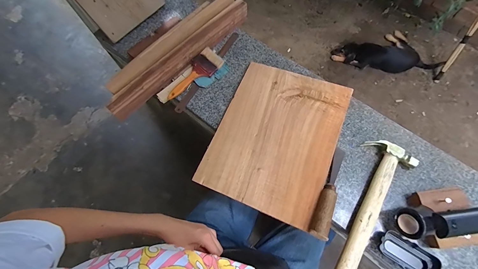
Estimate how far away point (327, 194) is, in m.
0.51
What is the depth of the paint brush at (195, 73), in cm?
66.8
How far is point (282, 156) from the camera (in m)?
0.59
